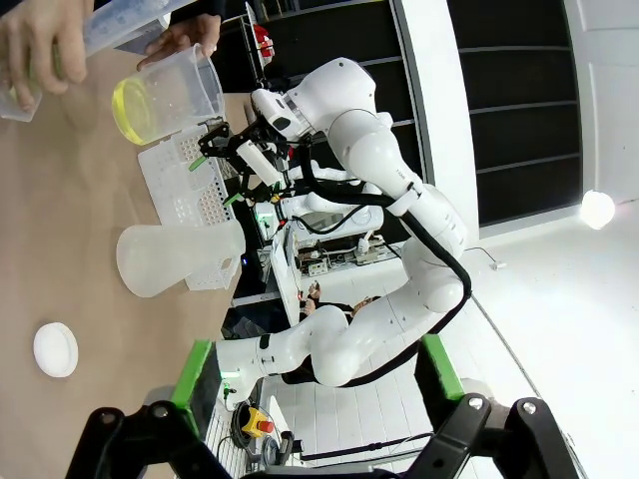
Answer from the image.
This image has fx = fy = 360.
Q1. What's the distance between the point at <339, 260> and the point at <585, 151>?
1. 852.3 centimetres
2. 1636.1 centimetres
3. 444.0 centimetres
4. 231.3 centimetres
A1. 3

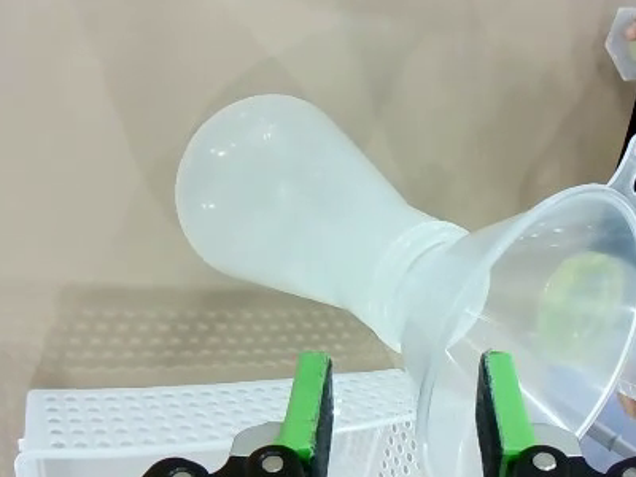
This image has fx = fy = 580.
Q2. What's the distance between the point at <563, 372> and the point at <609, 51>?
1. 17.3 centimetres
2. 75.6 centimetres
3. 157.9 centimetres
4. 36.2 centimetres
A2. 4

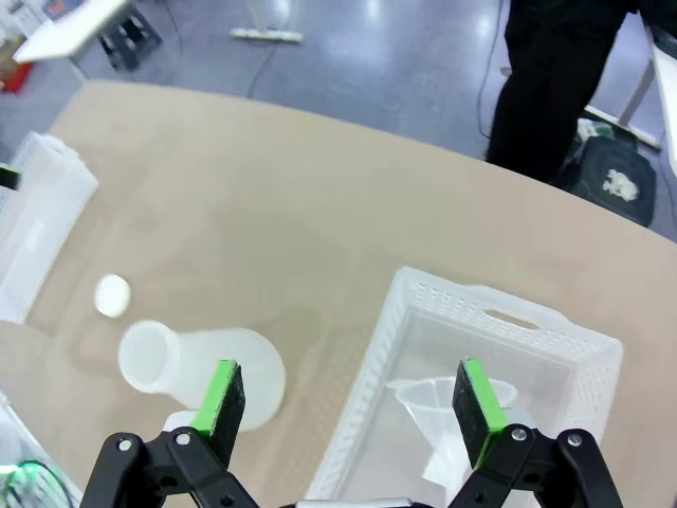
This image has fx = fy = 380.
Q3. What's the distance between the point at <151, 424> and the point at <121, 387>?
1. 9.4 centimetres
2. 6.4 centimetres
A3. 2

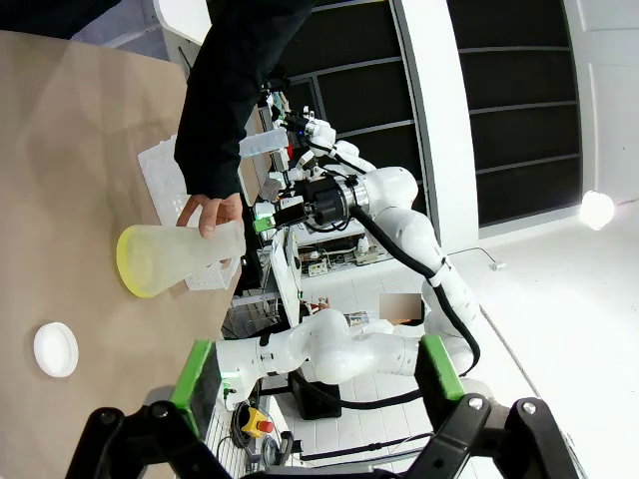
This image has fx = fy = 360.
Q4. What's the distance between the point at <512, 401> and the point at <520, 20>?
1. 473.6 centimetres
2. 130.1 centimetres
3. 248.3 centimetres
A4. 1

